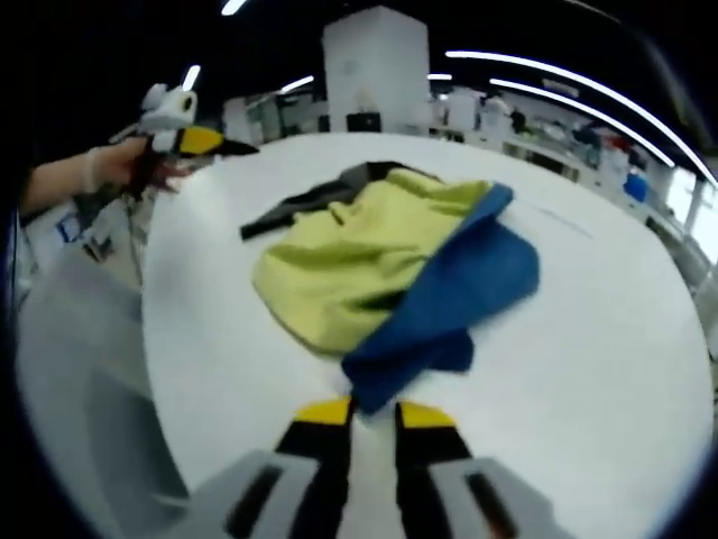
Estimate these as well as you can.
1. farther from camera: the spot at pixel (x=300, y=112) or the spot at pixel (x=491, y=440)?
The spot at pixel (x=300, y=112).
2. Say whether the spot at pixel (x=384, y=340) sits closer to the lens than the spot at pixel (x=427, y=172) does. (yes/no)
Yes.
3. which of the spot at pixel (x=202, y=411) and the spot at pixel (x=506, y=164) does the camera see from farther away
The spot at pixel (x=506, y=164).
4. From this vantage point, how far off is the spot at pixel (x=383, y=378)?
Around 12.7 centimetres.
